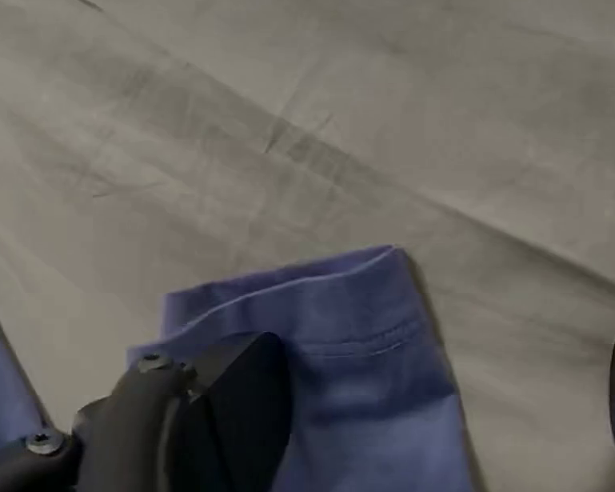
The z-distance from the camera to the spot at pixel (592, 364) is 9cm.
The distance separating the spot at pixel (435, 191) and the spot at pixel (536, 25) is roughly 5cm.
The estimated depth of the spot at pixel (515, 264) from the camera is 10cm.
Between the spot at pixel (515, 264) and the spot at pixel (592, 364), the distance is 3cm.
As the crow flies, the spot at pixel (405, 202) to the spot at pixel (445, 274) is 2cm.
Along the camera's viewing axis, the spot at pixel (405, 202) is 10cm out.
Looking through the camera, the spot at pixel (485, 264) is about 10cm away.
